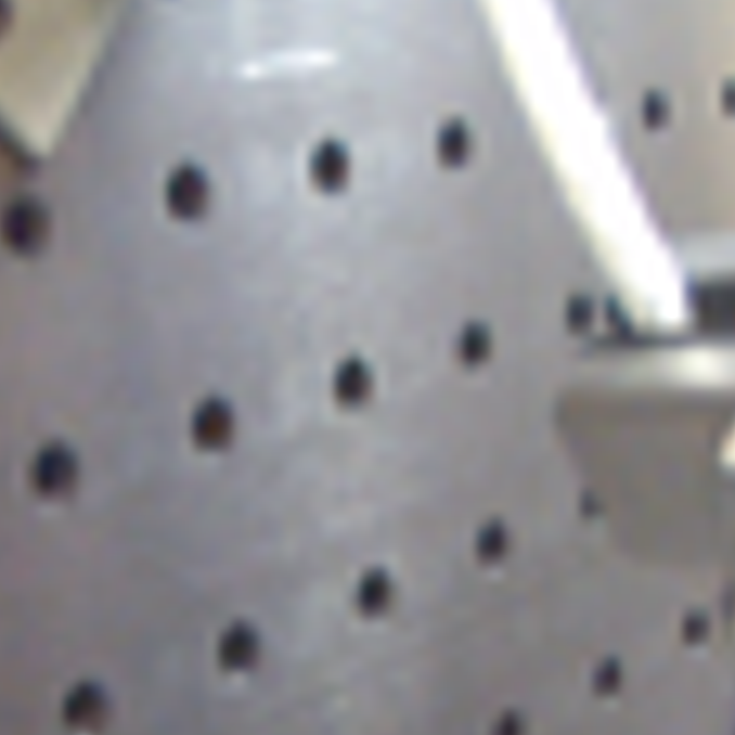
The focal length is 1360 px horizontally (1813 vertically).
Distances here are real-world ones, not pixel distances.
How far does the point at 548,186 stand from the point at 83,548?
0.311 ft

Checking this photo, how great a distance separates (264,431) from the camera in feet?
0.639

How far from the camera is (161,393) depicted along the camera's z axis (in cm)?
18.4

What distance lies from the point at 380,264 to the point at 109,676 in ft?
0.207

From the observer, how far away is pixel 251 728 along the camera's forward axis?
0.194m

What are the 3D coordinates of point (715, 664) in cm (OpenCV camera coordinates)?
(6.8, 4.4, 25.9)

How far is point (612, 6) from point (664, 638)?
88 millimetres

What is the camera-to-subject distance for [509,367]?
0.224 metres

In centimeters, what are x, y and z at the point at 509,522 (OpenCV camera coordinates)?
(2.3, 1.9, 22.4)

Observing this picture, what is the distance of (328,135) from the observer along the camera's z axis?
7.92 inches

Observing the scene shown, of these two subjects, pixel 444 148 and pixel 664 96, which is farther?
pixel 664 96

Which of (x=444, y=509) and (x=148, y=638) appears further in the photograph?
(x=444, y=509)

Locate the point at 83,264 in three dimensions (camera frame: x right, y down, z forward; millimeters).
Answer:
(-38, -10, 177)

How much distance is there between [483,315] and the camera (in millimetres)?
220

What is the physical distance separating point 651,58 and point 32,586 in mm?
136

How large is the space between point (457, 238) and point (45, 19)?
75 millimetres

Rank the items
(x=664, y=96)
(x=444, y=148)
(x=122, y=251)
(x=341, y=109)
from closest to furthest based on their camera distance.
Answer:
(x=122, y=251)
(x=341, y=109)
(x=444, y=148)
(x=664, y=96)

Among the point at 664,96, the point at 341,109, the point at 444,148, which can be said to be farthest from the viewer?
the point at 664,96

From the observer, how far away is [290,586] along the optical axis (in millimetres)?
197

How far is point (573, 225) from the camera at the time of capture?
9.17 inches

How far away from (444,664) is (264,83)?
0.075 meters

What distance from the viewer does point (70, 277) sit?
17.6 cm

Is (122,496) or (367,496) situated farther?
(367,496)
